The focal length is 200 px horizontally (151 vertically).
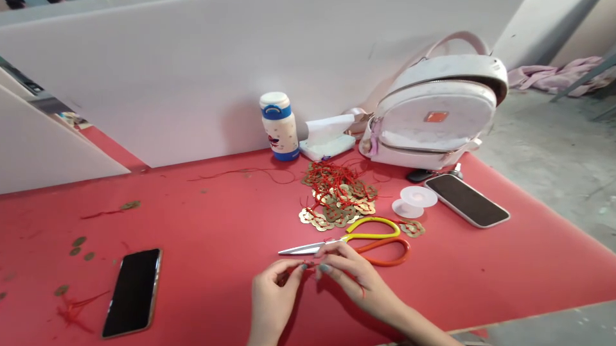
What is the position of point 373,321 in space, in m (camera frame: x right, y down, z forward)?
(0.097, 0.294, 0.294)

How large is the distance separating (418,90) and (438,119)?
3.06 inches

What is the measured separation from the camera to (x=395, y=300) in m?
0.257

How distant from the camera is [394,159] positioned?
484mm

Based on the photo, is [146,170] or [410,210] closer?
[410,210]

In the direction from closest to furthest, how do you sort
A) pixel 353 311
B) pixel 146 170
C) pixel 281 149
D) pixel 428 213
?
pixel 353 311 → pixel 428 213 → pixel 281 149 → pixel 146 170

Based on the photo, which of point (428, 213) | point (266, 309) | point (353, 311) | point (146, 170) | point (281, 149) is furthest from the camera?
point (146, 170)

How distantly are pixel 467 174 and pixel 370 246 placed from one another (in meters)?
0.342

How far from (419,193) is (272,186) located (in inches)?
12.46

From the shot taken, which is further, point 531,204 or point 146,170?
point 146,170

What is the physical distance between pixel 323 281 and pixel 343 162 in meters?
0.362

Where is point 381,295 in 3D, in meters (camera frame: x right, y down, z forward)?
(0.092, 0.205, 0.254)

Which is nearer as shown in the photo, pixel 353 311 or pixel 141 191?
pixel 353 311

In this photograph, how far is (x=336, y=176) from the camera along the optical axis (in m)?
0.484

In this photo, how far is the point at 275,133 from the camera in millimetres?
468

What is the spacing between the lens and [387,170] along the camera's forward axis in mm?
517

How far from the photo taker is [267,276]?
0.275 metres

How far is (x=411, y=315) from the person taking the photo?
255 mm

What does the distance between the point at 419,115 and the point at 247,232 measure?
1.476 feet

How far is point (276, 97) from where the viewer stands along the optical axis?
41.8 centimetres

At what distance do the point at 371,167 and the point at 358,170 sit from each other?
3.3 cm

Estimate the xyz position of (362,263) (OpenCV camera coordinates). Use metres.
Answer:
(0.074, 0.168, 0.279)

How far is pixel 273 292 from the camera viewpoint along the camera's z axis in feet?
0.855
